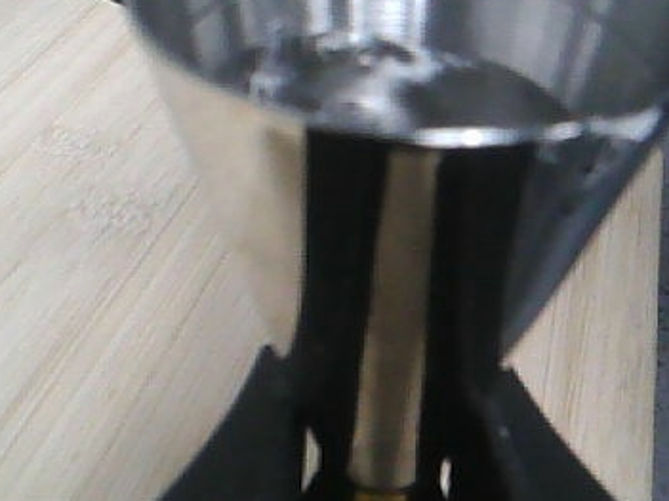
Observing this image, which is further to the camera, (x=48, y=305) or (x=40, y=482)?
(x=48, y=305)

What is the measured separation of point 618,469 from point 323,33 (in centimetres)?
11.5

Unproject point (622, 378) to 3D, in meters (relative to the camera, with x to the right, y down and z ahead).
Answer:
(0.062, 0.027, 0.205)

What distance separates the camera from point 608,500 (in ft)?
0.261

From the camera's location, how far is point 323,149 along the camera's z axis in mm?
69

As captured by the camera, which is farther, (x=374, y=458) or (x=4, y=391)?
(x=4, y=391)

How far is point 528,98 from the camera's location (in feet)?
0.377

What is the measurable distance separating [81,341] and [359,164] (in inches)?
5.62

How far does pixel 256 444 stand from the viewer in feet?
0.284

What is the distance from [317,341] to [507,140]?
29 mm

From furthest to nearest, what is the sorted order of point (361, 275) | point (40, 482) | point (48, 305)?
point (48, 305)
point (40, 482)
point (361, 275)

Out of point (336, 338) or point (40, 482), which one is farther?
point (40, 482)

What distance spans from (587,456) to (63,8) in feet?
0.674

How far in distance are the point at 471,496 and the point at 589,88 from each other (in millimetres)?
52

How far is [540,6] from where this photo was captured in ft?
0.373

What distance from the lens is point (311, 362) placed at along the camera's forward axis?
0.295ft

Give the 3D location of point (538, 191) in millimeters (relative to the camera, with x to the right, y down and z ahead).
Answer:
(16, -5, 72)

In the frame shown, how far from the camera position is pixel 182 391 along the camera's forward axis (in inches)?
7.57

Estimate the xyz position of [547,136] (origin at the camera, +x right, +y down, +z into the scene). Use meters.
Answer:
(0.016, -0.008, 0.069)

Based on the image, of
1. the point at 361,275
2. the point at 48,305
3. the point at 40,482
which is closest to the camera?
the point at 361,275

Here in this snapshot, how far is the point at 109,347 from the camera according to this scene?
0.199 meters

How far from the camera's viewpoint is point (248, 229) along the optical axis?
0.275 feet

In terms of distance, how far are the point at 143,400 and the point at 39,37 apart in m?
0.138
